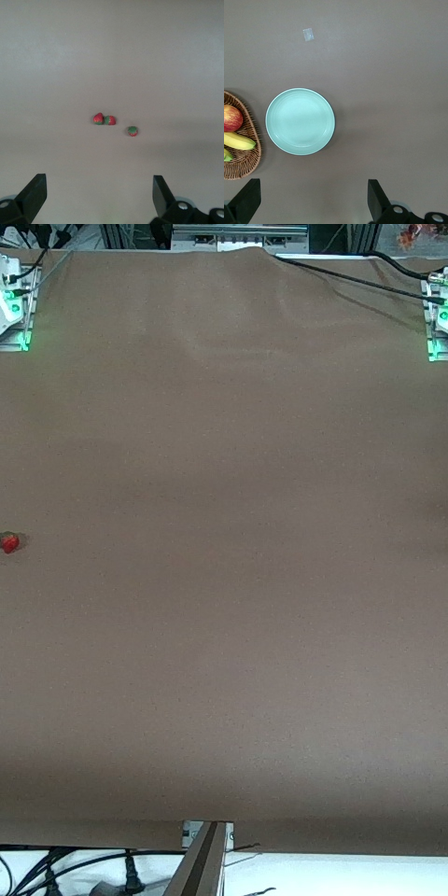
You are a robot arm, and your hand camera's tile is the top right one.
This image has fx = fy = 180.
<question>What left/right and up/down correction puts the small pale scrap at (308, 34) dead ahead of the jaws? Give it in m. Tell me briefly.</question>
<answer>Shift it 0.038 meters to the left and 0.249 meters up.</answer>
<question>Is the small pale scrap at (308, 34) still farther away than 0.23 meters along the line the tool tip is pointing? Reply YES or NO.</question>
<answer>YES</answer>
